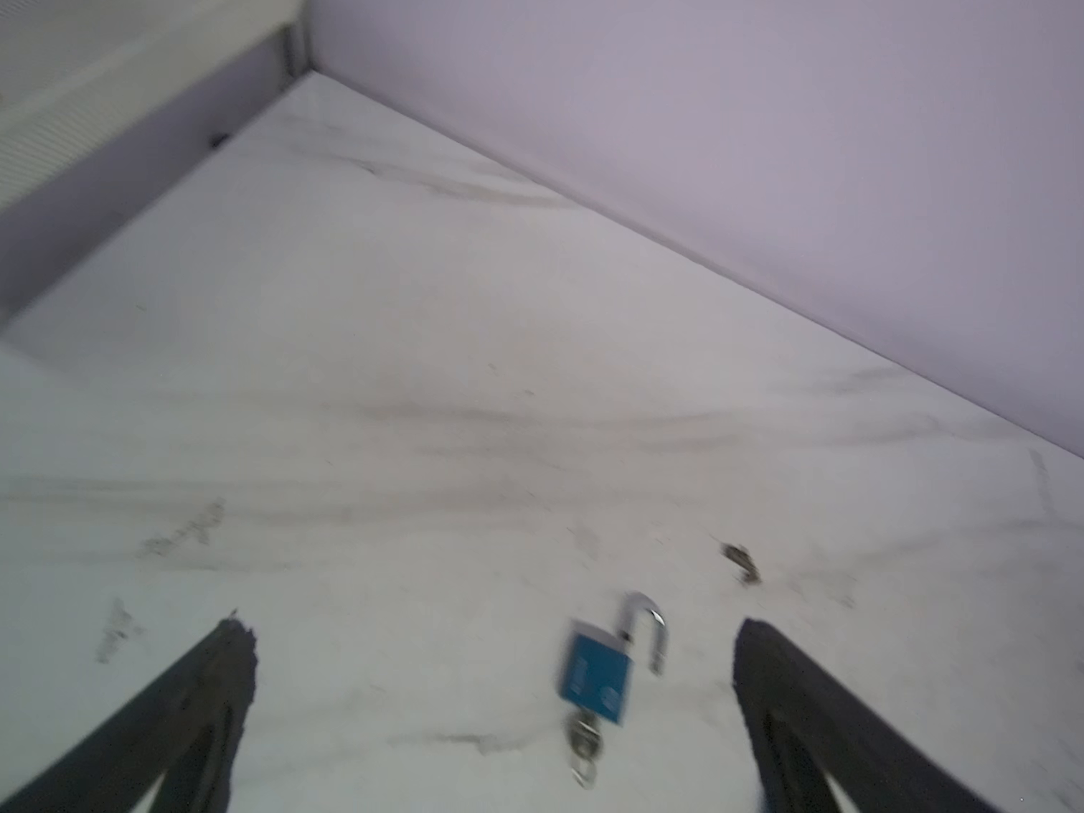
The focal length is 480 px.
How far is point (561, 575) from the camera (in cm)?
32.5
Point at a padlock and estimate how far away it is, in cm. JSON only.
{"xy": [597, 664], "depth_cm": 29.1}
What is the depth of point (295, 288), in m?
0.384
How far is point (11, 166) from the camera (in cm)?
19.6
